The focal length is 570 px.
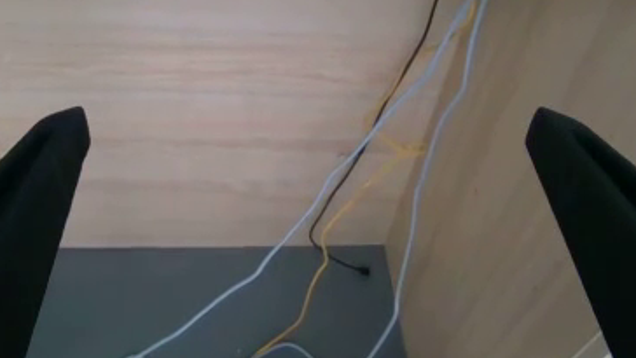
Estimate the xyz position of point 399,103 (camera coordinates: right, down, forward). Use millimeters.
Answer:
(121, -115, 901)

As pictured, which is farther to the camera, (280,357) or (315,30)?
(280,357)

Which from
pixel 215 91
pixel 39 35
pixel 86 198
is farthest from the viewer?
pixel 86 198

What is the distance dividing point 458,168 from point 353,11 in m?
0.276

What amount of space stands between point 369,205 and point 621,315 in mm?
1004

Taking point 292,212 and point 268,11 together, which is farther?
point 292,212

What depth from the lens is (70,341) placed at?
3.321ft

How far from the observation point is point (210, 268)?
112.3 cm

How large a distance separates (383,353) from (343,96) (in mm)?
493

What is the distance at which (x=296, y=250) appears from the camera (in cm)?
116.5

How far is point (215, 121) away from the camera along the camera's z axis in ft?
2.976

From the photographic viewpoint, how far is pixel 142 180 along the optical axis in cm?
99.5

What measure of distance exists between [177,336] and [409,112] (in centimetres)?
57.4

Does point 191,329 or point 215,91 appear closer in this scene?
point 215,91

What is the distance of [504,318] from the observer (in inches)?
29.74

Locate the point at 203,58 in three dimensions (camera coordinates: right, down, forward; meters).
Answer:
(-0.168, -0.172, 0.811)

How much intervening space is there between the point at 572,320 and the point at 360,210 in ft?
1.762

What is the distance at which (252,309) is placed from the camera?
109.0 centimetres

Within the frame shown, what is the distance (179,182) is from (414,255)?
17.29 inches

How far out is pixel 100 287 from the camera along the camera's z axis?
3.507ft

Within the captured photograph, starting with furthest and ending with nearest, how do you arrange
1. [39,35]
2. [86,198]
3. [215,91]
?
[86,198] > [215,91] > [39,35]

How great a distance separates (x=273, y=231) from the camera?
45.21 inches

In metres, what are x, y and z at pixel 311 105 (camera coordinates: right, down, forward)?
(-0.014, -0.114, 0.906)
